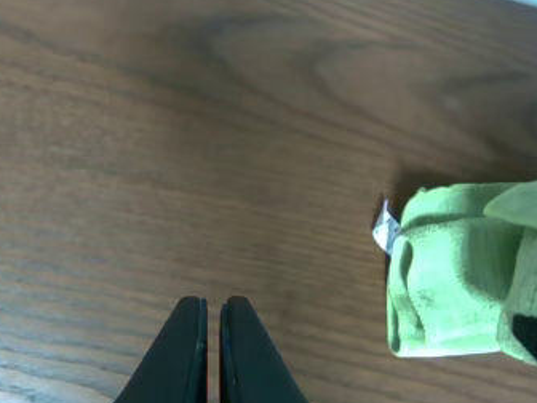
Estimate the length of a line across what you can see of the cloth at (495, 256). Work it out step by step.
True span ≈ 11.9 cm
Endpoints: (490, 185), (503, 351)
Span in the image = √((503 - 490)² + (351 - 185)²) = 167 px
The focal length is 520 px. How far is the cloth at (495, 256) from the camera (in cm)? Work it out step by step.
Depth = focal length × true span / span in the image = 520 × 11.9 / 167 = 37.1 cm
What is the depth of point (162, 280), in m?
0.34
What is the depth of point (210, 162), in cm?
36.5
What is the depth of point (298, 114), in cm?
38.7
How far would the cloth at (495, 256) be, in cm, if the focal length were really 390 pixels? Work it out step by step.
Depth = focal length × true span / span in the image = 390 × 11.9 / 167 = 27.8 cm
